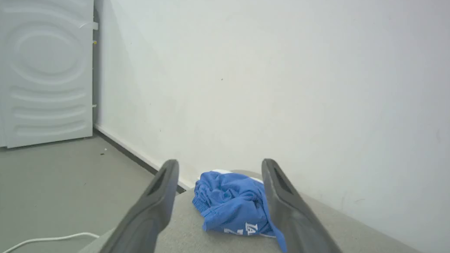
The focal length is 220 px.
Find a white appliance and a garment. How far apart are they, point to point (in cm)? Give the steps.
White appliance: at (38, 62), depth ≈ 100.8 cm
Garment: at (231, 203), depth ≈ 33.0 cm
Difference in the image plane ≈ 102.2 cm
Depth difference = 100.8 - 33.0 = 67.8 cm
Total distance = √(difference in the image plane² + depth difference²) = √(102.2² + 67.8²) = 122.6 cm
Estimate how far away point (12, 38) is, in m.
0.903
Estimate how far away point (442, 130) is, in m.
0.468
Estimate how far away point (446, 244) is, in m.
0.488
